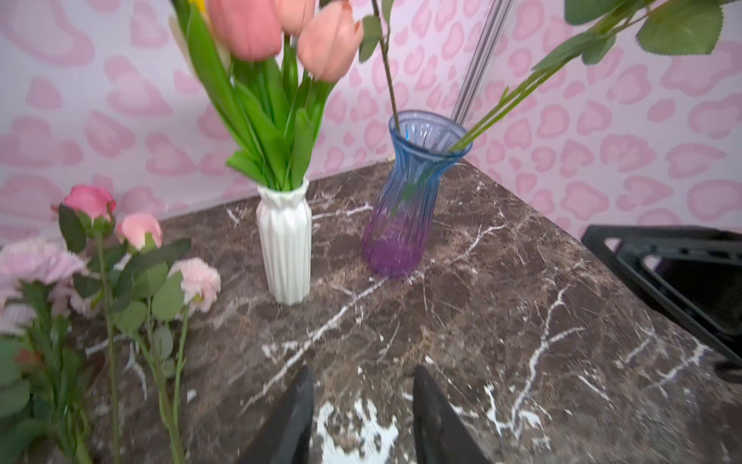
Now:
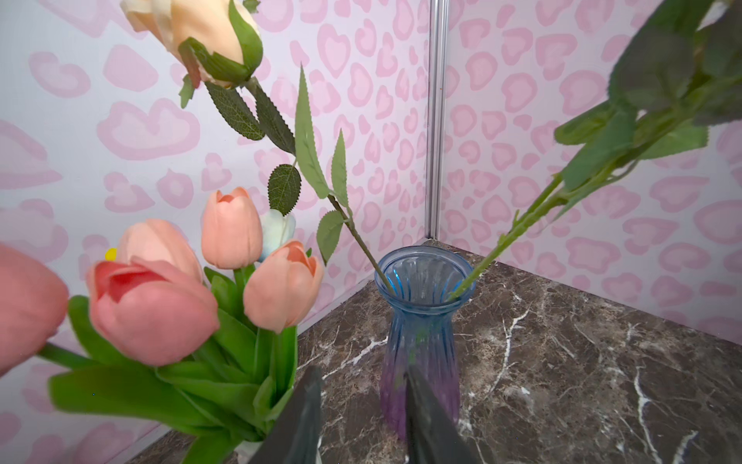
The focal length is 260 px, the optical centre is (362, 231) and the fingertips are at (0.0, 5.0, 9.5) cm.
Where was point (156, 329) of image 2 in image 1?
[249, 11]
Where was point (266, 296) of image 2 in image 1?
[318, 37]
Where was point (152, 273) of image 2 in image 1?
out of view
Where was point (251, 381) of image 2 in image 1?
[281, 136]
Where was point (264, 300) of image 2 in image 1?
[315, 40]
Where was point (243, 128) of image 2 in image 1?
out of view
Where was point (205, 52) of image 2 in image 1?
out of view
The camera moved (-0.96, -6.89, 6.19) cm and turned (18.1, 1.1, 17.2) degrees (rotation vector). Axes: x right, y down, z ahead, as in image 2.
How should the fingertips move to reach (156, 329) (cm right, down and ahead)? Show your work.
Match in image 1: (249, 11)
Lens distortion: small, but non-square pixels can throw off triangulation
Estimated depth ≈ 9.1 cm
Right of the camera ≈ -7.2 cm
Down from the camera ≈ 3.2 cm
From the fingertips = (right, down, depth) - fingertips = (-7.2, 3.2, 9.1) - (0.0, 5.0, 9.5) = (-7.2, -1.8, -0.4) cm
If I closed now, would that point be between the fingertips? no
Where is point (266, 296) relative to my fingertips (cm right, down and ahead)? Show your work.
Match in image 1: (318, 37)
Lens distortion: small, but non-square pixels can throw off triangulation
Estimated depth ≈ 11.4 cm
Right of the camera ≈ -4.2 cm
Down from the camera ≈ 2.7 cm
From the fingertips = (right, down, depth) - fingertips = (-4.2, 2.7, 11.4) - (0.0, 5.0, 9.5) = (-4.2, -2.3, 1.9) cm
If I closed now, would that point be between the fingertips? no
